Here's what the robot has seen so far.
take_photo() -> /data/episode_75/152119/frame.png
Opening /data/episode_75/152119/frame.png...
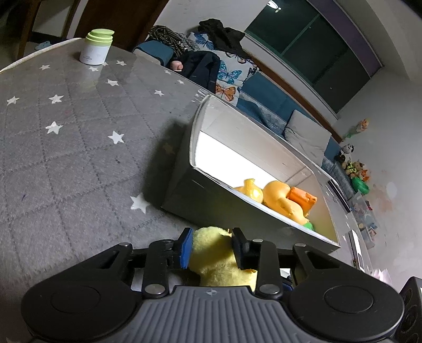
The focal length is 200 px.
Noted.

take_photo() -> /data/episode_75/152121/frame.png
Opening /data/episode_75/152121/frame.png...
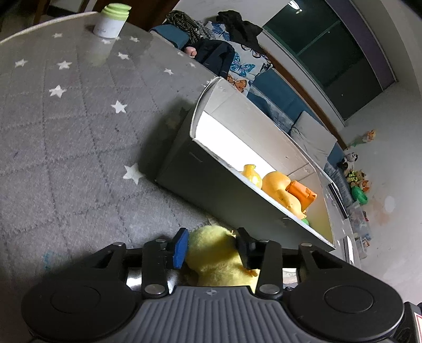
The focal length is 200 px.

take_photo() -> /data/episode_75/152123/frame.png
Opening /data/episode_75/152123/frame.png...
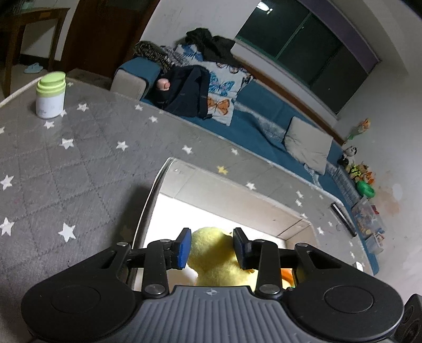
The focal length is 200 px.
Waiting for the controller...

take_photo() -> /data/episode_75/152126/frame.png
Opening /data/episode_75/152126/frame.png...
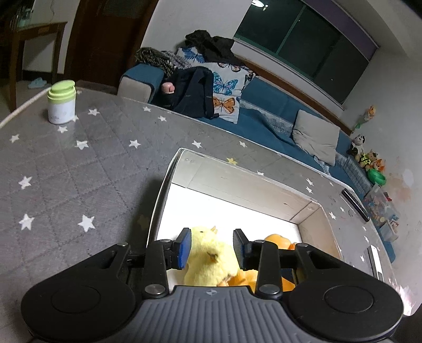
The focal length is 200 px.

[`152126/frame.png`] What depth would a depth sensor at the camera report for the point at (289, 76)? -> ~207.4 cm
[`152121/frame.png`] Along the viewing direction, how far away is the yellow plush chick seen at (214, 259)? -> ~14.9 cm
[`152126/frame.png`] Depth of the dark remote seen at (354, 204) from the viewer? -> ~59.5 cm
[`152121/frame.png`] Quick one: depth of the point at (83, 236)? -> ~12.5 cm
